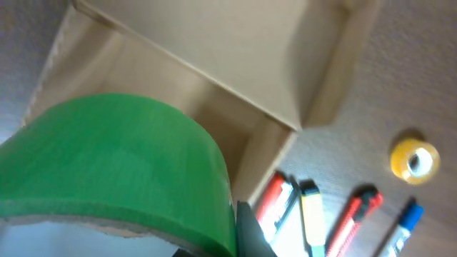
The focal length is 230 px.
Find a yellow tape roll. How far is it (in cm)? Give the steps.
Pixel: (415, 158)
Opposite edges: (408, 182), (421, 141)
Apparent size = √((421 - 408)² + (182 - 141)²) = 43 px
Actual size ≈ 5.7 cm
Distance = focal length × actual size / apparent size = 230 × 5.7 / 43 = 30.5 cm
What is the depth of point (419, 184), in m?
0.329
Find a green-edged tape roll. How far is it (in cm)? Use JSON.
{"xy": [113, 160], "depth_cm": 6.3}
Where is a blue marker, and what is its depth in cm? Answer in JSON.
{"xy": [400, 235], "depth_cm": 33.2}
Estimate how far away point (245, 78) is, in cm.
18.6
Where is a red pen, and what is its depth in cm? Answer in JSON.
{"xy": [365, 203], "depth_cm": 31.5}
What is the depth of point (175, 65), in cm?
26.9
